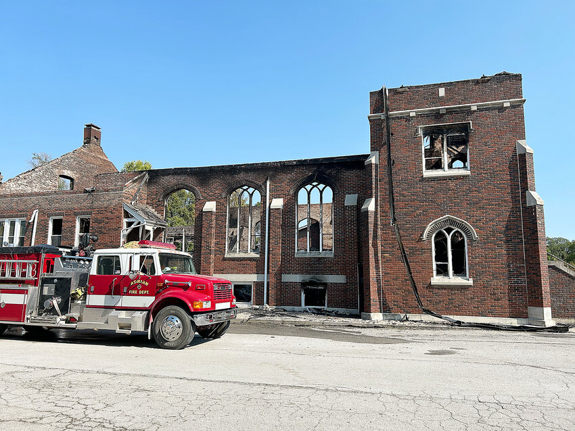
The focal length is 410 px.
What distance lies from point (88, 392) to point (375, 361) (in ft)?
16.6

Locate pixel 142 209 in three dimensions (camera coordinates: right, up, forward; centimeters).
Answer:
(-672, 27, 1909)

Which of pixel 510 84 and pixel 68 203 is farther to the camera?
pixel 68 203

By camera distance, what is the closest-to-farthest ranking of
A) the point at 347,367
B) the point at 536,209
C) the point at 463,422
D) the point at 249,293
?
the point at 463,422, the point at 347,367, the point at 536,209, the point at 249,293

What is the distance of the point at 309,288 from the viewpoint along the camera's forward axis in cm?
1761

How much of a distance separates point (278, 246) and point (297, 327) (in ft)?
16.9

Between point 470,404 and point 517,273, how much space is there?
1068cm

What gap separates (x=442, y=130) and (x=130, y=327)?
1292cm

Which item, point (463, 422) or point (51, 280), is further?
point (51, 280)

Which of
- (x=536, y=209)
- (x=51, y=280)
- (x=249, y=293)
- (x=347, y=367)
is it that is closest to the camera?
(x=347, y=367)

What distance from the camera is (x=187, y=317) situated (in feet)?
30.3

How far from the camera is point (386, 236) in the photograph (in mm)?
15695

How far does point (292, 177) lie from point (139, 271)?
9.88m

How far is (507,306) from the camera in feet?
46.7

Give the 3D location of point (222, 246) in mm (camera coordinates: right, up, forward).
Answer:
(-2990, -1441, 18875)

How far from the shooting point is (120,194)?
735 inches

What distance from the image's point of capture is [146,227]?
18.4 m

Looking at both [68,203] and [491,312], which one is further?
[68,203]

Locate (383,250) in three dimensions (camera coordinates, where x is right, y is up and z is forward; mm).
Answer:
(3663, -1324, 15656)

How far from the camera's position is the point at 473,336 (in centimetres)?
1179

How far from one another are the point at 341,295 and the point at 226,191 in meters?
7.12

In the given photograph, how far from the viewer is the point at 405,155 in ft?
52.4

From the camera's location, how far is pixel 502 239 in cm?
1455
